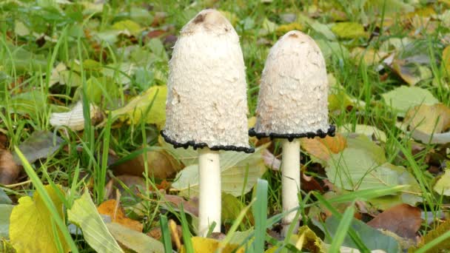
What's the grasp width for the tall shaggy mushroom located at column 208, row 103 in mm? -> 53 mm
which one is more distant the tall shaggy mushroom located at column 208, row 103 or the brown leaf located at column 155, row 166 -> the brown leaf
What's the camera's distance to the white mushroom stem located at column 290, row 180 in mm? -> 690 mm
I'm about to grab the white mushroom stem located at column 290, row 180. How wide is it in mm? -> 13 mm
Please tell me whether the dark ring under cap located at column 204, row 145 or the green leaf located at column 228, row 173 is farther from the camera. -> the green leaf
What's the biggest dimension of the tall shaggy mushroom located at column 208, row 103 in mm? -> 147 mm
